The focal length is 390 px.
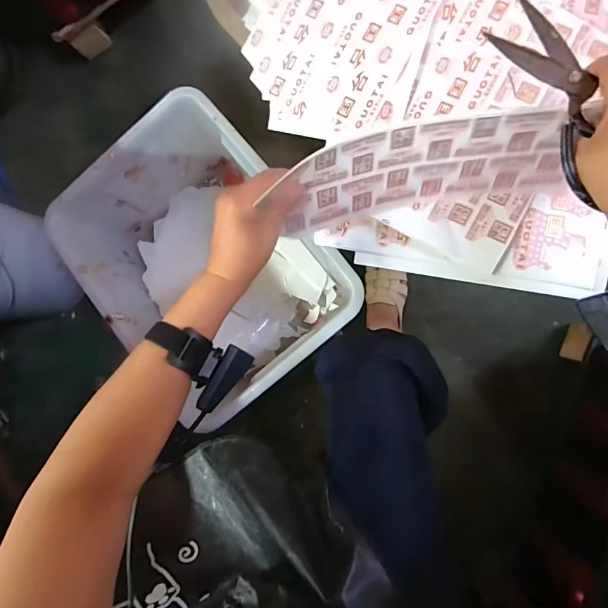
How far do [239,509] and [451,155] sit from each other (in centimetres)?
53.7

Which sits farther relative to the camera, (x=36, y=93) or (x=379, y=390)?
(x=36, y=93)

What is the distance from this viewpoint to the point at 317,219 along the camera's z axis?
1.461 ft

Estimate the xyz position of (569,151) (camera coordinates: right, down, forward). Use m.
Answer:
(0.228, -0.131, 0.341)

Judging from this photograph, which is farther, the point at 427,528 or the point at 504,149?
the point at 427,528

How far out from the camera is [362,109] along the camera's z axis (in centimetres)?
49.6

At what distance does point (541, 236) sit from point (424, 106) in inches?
8.29

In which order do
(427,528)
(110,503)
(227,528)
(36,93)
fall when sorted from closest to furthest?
(110,503) → (427,528) → (227,528) → (36,93)

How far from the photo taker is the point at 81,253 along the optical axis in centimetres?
86.2

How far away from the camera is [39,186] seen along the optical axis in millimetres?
1330

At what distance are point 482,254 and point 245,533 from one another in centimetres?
48.9

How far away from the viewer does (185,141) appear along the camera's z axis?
2.910 feet

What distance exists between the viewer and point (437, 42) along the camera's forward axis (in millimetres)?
486

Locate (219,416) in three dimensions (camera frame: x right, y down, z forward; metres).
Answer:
(-0.154, 0.207, 0.723)

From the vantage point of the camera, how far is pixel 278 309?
999 millimetres

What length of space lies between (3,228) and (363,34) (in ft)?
2.52

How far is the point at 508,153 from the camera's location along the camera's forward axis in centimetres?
41.0

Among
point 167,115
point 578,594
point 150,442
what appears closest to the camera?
point 150,442

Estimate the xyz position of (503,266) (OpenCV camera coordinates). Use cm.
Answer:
(23.5, -4.5, 46.9)

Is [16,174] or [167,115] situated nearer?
[167,115]

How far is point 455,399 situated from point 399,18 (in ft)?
2.64

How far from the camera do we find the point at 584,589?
2.060 feet

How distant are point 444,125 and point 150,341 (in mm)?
349
